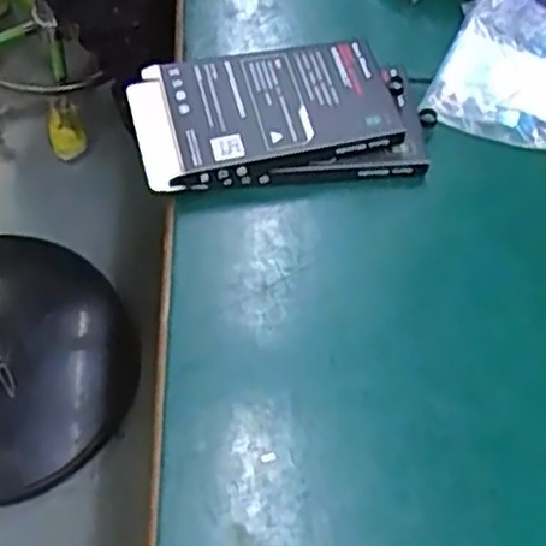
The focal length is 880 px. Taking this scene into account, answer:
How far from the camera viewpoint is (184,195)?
50.7cm

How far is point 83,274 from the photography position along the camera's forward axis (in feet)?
4.663

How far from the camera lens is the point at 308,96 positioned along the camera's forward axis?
514mm

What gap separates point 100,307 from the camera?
1.423 metres

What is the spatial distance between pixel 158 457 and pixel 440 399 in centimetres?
15.1

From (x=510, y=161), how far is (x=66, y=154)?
929 millimetres

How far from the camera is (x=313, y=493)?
1.446 feet

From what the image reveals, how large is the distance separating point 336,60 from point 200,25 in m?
0.101

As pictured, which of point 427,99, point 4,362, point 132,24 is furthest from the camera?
point 4,362

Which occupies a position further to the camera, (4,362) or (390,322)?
(4,362)

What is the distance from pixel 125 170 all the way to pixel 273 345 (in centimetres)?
88.0

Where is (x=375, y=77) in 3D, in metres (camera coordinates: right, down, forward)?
(0.062, -0.119, 0.529)

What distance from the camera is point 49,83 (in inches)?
52.97

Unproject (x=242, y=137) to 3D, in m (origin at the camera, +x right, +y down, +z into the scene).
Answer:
(-0.018, -0.077, 0.496)

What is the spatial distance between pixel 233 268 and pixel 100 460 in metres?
0.735

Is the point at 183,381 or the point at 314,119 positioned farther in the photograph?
the point at 314,119

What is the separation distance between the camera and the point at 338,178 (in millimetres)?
521

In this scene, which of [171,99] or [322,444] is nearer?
[322,444]

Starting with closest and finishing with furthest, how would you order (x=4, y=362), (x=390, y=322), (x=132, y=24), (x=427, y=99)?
1. (x=390, y=322)
2. (x=427, y=99)
3. (x=132, y=24)
4. (x=4, y=362)

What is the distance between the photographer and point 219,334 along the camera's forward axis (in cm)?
47.2

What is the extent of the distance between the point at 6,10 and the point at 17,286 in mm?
459

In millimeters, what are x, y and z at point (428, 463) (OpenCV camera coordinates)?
(79, 97, 454)

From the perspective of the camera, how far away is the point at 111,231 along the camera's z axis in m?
1.337
